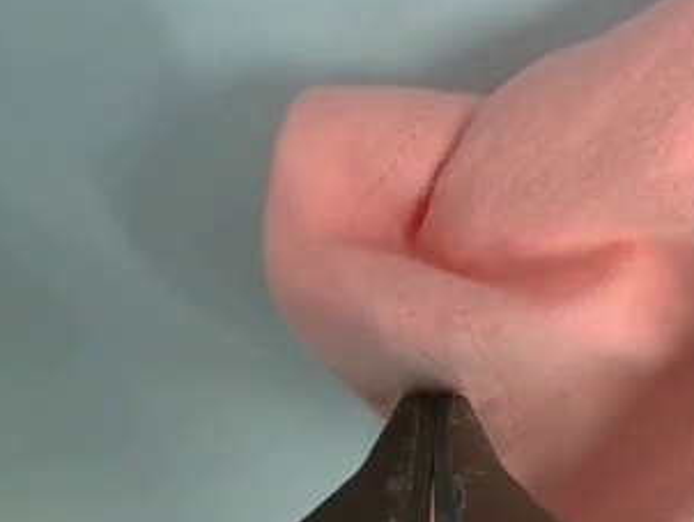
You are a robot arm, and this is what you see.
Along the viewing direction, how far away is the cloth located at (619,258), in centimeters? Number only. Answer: 12.8
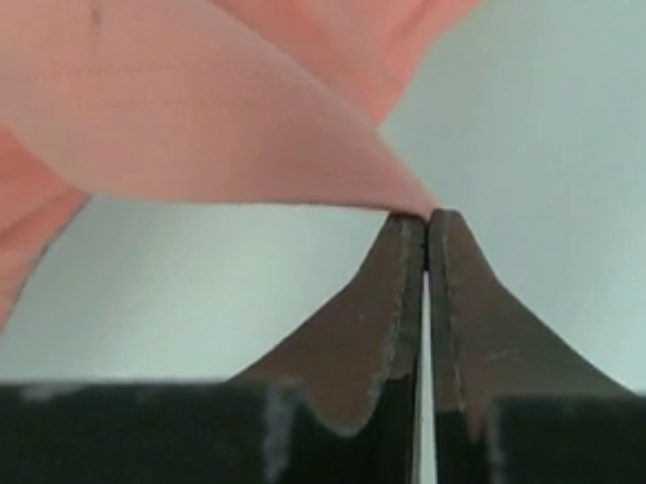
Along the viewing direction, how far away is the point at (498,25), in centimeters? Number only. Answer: 38.6
